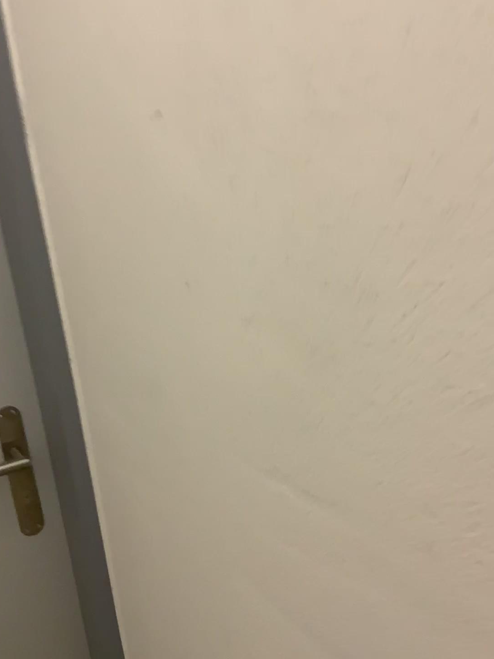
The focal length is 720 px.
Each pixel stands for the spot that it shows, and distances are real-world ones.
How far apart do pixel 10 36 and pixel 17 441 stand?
619mm

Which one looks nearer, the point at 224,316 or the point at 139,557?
the point at 224,316

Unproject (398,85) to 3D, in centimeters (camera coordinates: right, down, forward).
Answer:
(9, -14, 41)

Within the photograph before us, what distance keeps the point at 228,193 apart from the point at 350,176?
0.16 meters

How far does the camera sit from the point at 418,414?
464mm

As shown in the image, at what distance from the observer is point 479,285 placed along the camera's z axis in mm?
395

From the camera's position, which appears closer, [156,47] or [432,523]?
[432,523]

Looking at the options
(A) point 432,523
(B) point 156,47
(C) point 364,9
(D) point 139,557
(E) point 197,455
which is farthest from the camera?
(D) point 139,557

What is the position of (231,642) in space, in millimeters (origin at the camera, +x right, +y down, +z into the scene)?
(-18, 359, 828)

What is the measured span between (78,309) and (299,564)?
51 cm

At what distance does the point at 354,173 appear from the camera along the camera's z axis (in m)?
0.46

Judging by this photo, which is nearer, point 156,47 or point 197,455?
point 156,47

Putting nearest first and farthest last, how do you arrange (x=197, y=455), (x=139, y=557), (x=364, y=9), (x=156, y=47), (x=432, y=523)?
(x=364, y=9) → (x=432, y=523) → (x=156, y=47) → (x=197, y=455) → (x=139, y=557)

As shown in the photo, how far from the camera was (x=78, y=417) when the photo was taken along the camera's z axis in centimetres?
109

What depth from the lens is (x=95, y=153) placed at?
0.81 meters

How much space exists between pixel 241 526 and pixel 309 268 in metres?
0.32

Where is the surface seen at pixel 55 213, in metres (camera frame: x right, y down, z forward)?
(-0.26, -0.16, 0.98)

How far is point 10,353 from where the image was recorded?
1.16 m

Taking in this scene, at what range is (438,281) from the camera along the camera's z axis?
42 cm

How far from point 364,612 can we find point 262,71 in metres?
0.42

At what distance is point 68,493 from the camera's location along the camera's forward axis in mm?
1160

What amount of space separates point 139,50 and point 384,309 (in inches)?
14.7

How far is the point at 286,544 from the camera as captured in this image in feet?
2.16
